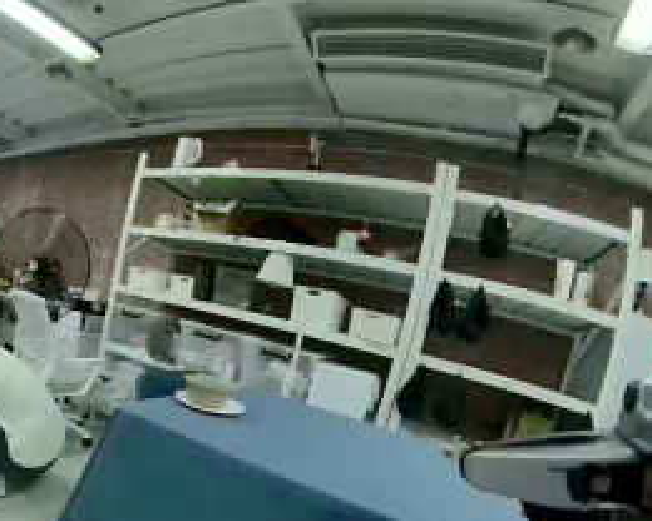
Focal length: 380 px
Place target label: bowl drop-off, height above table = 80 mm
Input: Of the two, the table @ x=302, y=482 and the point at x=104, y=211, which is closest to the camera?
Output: the table @ x=302, y=482
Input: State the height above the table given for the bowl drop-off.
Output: 80 mm
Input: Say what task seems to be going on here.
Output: The robot seems to be working at a table with a bowl and plate on it, though no grasp is clearly under way.
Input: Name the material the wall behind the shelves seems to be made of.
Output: Brick
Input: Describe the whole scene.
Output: A blue-covered table with a bowl on a plate stands in a workshop-like room, with part of a robotic device at the lower right. Behind it, tall white shelves hold boxes, bins, a lamp-like object and hanging black items against a brick wall. A fan, a white chair and part of a person are on the left, under a white ceiling with lights and a vent.
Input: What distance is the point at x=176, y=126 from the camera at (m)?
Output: 3.34 meters
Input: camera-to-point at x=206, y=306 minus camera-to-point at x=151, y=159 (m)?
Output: -1.29 meters
